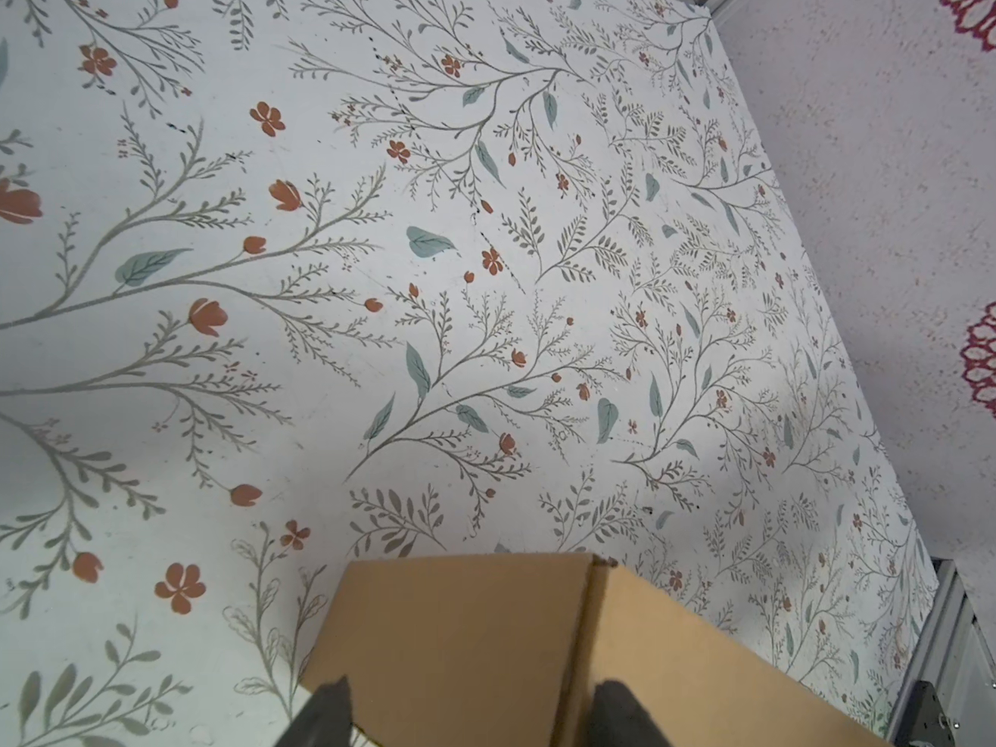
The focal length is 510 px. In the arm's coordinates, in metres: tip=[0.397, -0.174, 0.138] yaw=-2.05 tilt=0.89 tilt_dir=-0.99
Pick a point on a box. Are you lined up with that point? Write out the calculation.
Box: at (477, 647)
Going straight down, the gripper lands at: (317, 641)
Gap right in the picture ≈ 0.008 m
Gap up in the picture ≈ 0.008 m
Picture right, in the arm's axes = (cos(yaw), sin(yaw)) = (cos(-2.05), sin(-2.05)) = (-0.461, -0.887)
Picture up, in the arm's axes = (-sin(yaw), cos(yaw)) = (0.887, -0.461)
Move = gap right × picture right + gap up × picture up = 0.008 × (-0.461, -0.887) + 0.008 × (0.887, -0.461) = (0.003, -0.011) m
Target = tip + move = (0.397, -0.174) + (0.003, -0.011) = (0.400, -0.185) m
Length of the move = √(0.003² + (-0.011)²) = 0.011 m
Lined up (within 0.02 m)? 0.011 < 0.02, so yes
